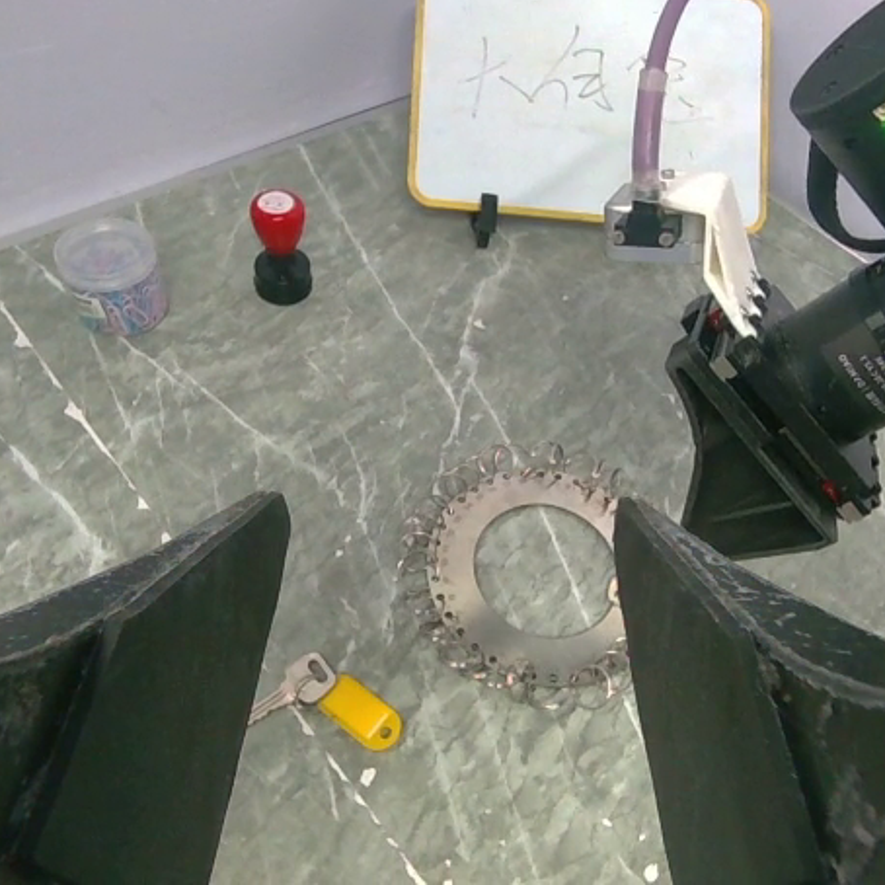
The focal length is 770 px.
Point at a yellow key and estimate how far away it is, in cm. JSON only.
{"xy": [367, 718], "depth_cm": 37.7}
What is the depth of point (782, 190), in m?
0.761
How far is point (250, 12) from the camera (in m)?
0.592
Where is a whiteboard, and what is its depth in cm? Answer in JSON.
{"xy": [531, 47], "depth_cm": 61.6}
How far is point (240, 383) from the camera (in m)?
0.501
